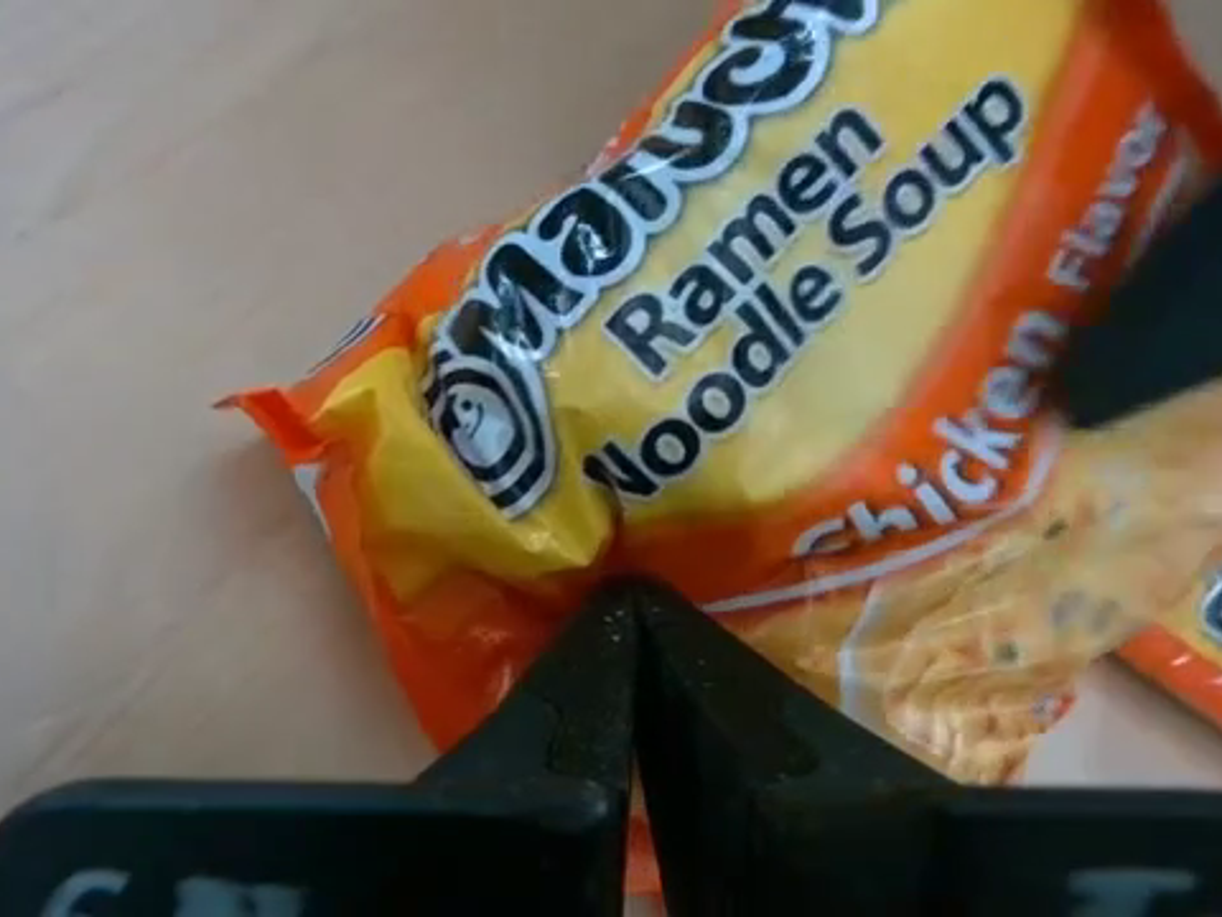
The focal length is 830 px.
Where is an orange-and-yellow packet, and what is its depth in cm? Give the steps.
Position in the image: (688, 383)
Edges: (436, 737), (1218, 112)
Span in the image = sqrt((1218 - 436)^2 + (737 - 112)^2) = 1001 px
True span: about 11.9 cm
Depth = focal length * true span / span in the image = 830 * 11.9 / 1001 = 9.9 cm
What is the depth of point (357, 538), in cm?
9.6
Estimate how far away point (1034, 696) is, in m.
0.111
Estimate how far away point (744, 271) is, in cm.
9.3
